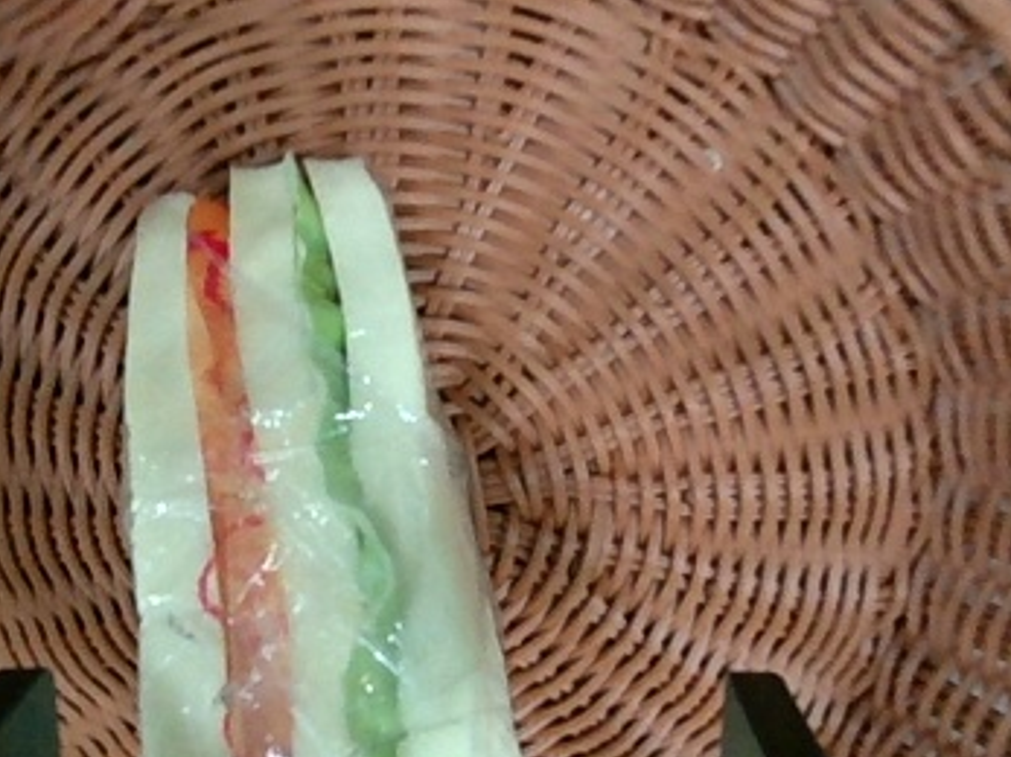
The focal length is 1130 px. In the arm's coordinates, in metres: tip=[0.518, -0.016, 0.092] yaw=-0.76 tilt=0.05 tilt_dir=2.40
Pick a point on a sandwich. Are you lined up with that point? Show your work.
Sandwich: pixel (310, 604)
Going straight down, the gripper lands at: (398, 688)
Offset right in the image ~ -0.013 m
Offset up in the image ~ 0.011 m
Image right, in the arm's axes = (cos(yaw), sin(yaw)) = (cos(-0.76), sin(-0.76)) = (0.725, -0.689)
Image up, in the arm's axes = (-sin(yaw), cos(yaw)) = (0.689, 0.725)
Move = offset right * image right + offset up * image up = -0.013 * (0.725, -0.689) + 0.011 * (0.689, 0.725) = (-0.002, 0.017) m
Target = tip + move = (0.518, -0.016) + (-0.002, 0.017) = (0.516, 0.001) m
Distance to move = sqrt((-0.002)**2 + 0.017**2) = 0.017 m
Lined up (within 0.02 m)? 0.017 < 0.02, so yes
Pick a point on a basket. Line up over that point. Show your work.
Basket: pixel (855, 251)
Going straight down, the gripper lands at: (398, 688)
Offset right in the image ~ 0.084 m
Offset up in the image ~ 0.055 m
Image right, in the arm's axes = (cos(yaw), sin(yaw)) = (cos(-0.76), sin(-0.76)) = (0.725, -0.689)
Image up, in the arm's axes = (-sin(yaw), cos(yaw)) = (0.689, 0.725)
Move = offset right * image right + offset up * image up = 0.084 * (0.725, -0.689) + 0.055 * (0.689, 0.725) = (0.099, -0.018) m
Target = tip + move = (0.518, -0.016) + (0.099, -0.018) = (0.617, -0.034) m
Distance to move = sqrt(0.099**2 + (-0.018)**2) = 0.101 m
Lined up before moving (within 0.02 m)? 0.101 >= 0.02, so no
